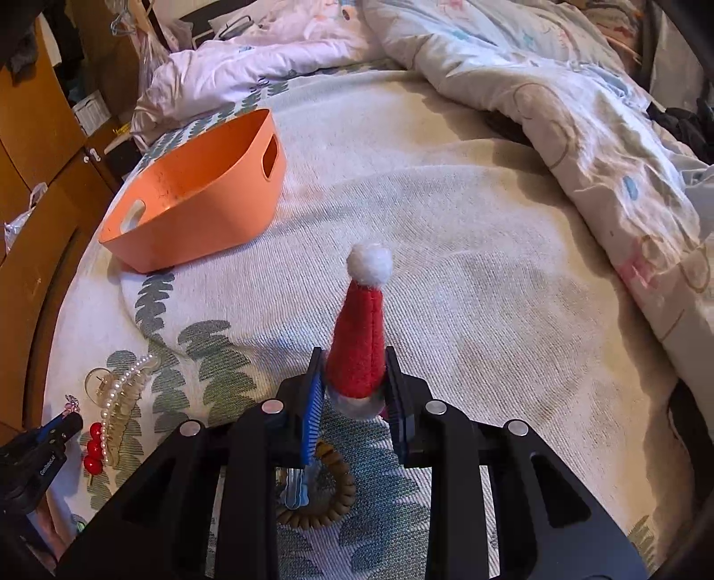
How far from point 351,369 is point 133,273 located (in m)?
0.28

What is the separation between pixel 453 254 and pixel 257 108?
446 mm

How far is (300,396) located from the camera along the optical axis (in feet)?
0.27

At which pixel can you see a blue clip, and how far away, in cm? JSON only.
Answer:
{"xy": [297, 491], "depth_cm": 10.4}

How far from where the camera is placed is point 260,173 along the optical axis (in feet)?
0.62

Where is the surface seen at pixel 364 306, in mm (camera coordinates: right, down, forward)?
(4, 6, 83)

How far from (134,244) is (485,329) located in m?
0.28

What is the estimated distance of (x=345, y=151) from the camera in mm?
273

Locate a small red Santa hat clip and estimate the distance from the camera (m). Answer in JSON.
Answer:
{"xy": [359, 339], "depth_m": 0.086}

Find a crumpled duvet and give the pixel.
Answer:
(580, 134)

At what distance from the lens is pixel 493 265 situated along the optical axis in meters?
0.16

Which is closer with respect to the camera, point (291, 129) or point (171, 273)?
point (171, 273)

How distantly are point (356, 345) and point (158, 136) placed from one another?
83.7 cm

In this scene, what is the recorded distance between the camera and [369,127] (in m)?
0.31

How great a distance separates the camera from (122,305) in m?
0.21

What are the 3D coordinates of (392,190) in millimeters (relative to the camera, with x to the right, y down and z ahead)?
(32, -78, 216)

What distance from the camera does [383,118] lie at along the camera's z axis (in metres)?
0.32

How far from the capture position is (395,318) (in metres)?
0.15

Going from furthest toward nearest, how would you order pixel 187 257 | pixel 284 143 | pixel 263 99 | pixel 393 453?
1. pixel 263 99
2. pixel 284 143
3. pixel 187 257
4. pixel 393 453

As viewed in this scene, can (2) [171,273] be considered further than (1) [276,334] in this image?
Yes
